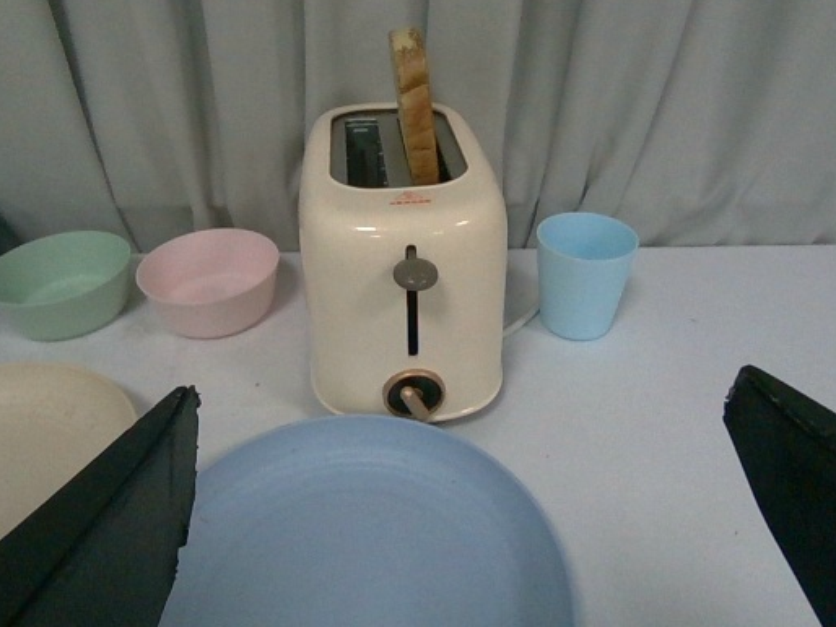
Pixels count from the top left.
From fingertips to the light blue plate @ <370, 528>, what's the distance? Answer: 297 mm
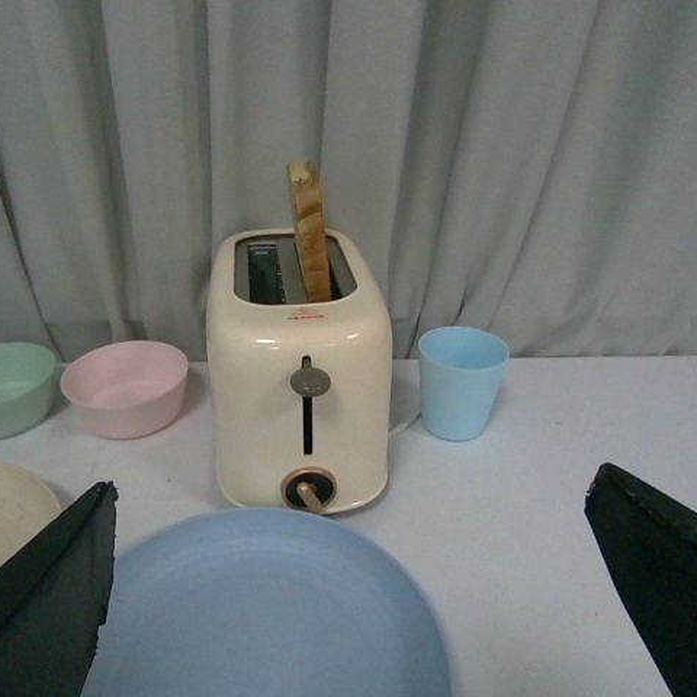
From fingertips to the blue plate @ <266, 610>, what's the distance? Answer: 297 mm
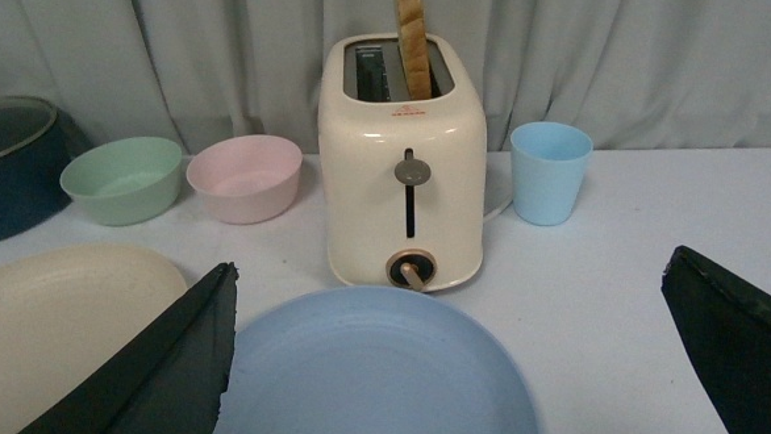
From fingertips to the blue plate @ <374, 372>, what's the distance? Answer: 300 mm
